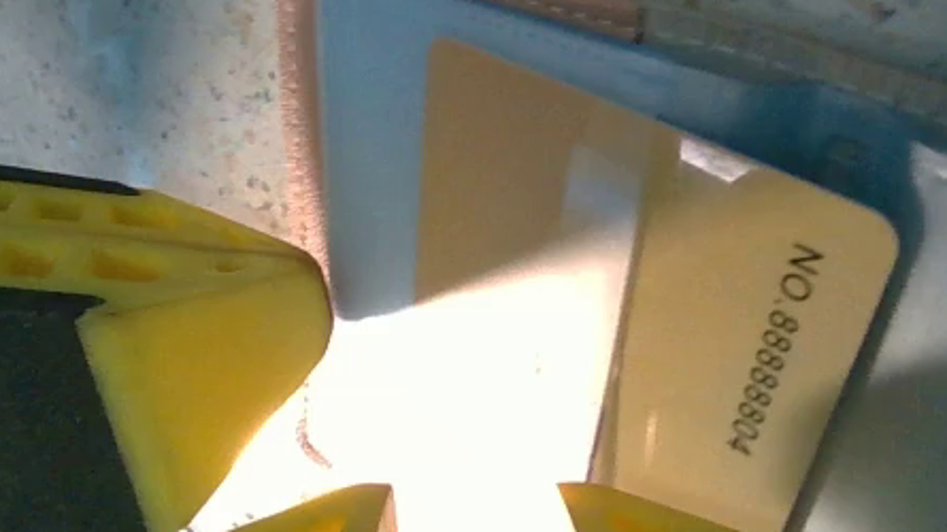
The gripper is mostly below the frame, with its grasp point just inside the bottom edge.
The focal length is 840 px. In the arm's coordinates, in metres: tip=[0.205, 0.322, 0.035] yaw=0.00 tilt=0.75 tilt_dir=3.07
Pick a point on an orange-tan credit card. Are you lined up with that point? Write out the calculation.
Orange-tan credit card: at (745, 337)
Where the gripper would land if lowered straight down: (565, 450)
Gap right in the picture: about 0.021 m
Gap up in the picture: about 0.026 m
Picture right, in the arm's axes = (cos(yaw), sin(yaw)) = (cos(0.00), sin(0.00)) = (1.000, 0.000)
Picture up, in the arm's axes = (-sin(yaw), cos(yaw)) = (0.000, 1.000)
Move = gap right * picture right + gap up * picture up = 0.021 * (1.000, 0.000) + 0.026 * (0.000, 1.000) = (0.021, 0.026) m
New position = tip + move = (0.205, 0.322) + (0.021, 0.026) = (0.226, 0.348) m
Distance to move = sqrt(0.021^2 + 0.026^2) = 0.033 m
Lined up (within 0.02 m)? 0.033 >= 0.02, so no
